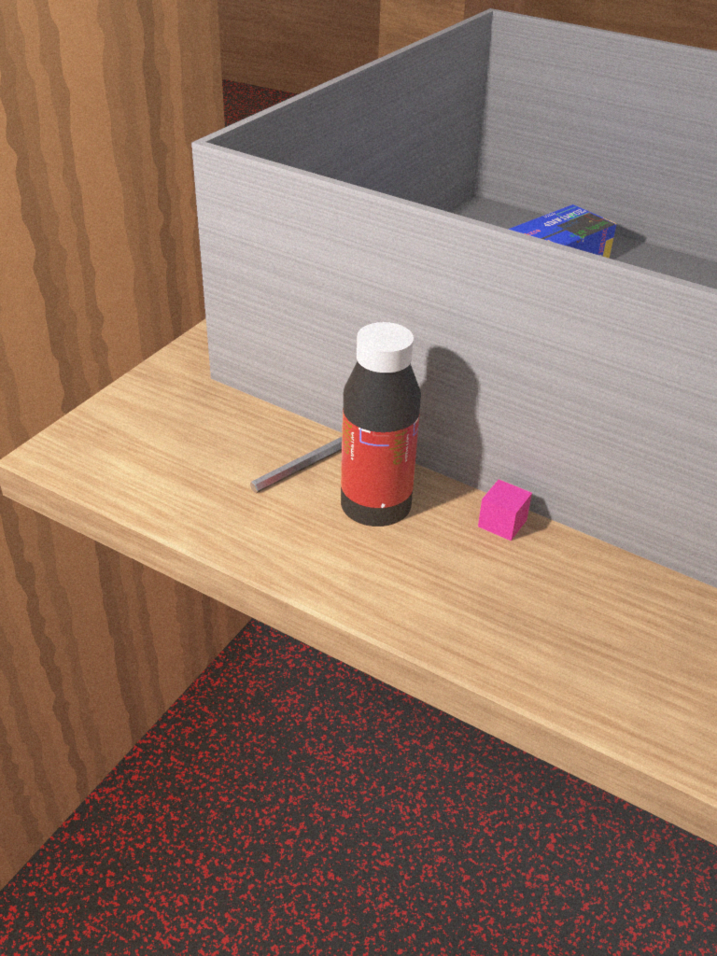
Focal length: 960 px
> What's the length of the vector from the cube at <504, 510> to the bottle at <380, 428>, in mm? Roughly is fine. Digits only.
91
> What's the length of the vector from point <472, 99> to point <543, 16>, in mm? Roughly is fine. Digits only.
2888
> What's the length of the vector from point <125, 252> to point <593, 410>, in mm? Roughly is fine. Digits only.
741
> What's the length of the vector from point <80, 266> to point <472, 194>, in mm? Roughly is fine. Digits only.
434
